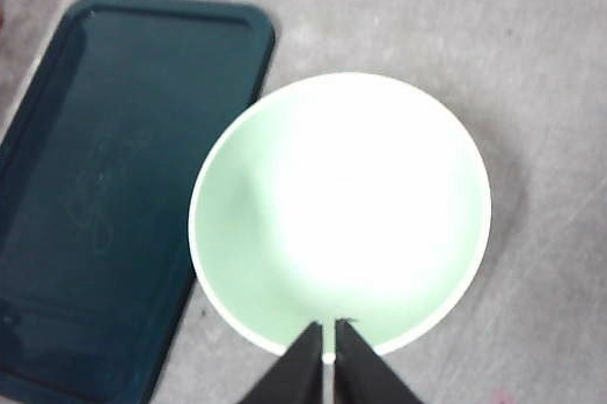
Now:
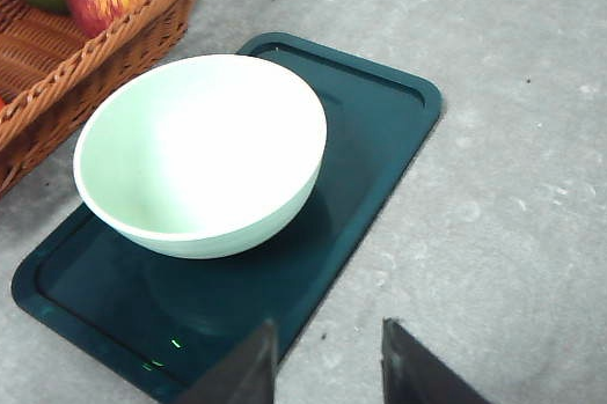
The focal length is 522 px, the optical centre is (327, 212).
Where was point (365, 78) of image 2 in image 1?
[191, 20]
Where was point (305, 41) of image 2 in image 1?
out of view
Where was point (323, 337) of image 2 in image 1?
[203, 314]
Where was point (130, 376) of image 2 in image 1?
out of view
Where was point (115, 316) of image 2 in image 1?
[10, 351]
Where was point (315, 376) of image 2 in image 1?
[202, 354]
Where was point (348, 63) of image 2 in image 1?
[169, 8]
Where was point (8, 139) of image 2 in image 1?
out of view
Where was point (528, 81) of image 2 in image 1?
out of view
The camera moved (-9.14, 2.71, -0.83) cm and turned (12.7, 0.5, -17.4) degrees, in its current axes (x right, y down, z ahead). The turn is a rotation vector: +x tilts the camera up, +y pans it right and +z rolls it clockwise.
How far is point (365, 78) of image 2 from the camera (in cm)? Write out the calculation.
Same point in image 1: (191, 20)
Lens distortion: small
With the camera's turn undone = (191, 20) rotated by (-12.7, -0.5, 17.4) degrees = (238, 112)
Disparity in x = 238 - 365 = -127 px
Pixels from centre = 238 - 327 = -89 px
Depth = (focal length * move right - pixels from centre * move ahead) / disparity = (522 * (-9.14) - (-89) * (-0.83)) / (-127) = (-4771.08 - 73.87) / (-127) = -4844.95 / (-127) = 38.1 cm
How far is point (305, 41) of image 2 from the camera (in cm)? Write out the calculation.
Same point in image 1: out of view, so can't triangulate
Depth ~ 40.7 cm
